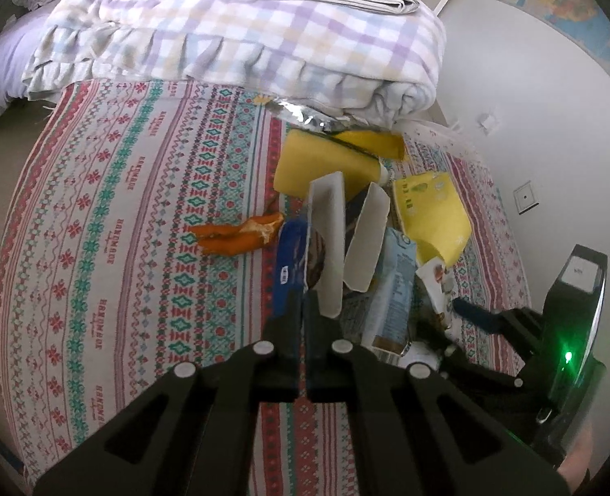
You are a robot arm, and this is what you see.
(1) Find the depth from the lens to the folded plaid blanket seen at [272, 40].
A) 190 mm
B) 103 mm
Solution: A)
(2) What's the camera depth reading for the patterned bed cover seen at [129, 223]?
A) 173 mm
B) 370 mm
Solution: A)
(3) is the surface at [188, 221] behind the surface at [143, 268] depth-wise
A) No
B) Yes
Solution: B)
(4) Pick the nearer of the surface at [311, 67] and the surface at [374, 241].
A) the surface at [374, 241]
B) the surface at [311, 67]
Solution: A)
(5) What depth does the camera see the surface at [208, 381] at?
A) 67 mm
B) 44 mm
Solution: A)
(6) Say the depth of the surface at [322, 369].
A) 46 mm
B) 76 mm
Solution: B)
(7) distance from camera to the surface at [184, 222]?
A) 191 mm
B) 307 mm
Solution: A)
